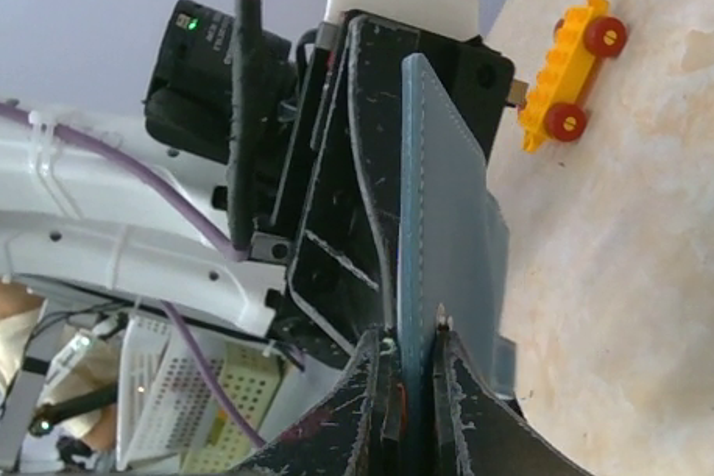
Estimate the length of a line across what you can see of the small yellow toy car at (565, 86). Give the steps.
True size ≈ 11.4 cm
Edge pixels: (537, 148), (607, 0)
Apparent size = √((607 - 537)² + (148 - 0)²) = 164 px
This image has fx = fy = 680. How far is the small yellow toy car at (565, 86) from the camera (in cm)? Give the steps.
Distance from the camera = focal length · true size / apparent size = 680 · 11.4 / 164 = 47.3 cm
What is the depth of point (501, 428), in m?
0.090
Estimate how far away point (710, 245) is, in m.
0.344
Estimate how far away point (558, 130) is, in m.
0.478
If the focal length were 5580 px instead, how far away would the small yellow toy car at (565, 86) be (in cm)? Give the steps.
Distance from the camera = focal length · true size / apparent size = 5580 · 11.4 / 164 = 387.9 cm
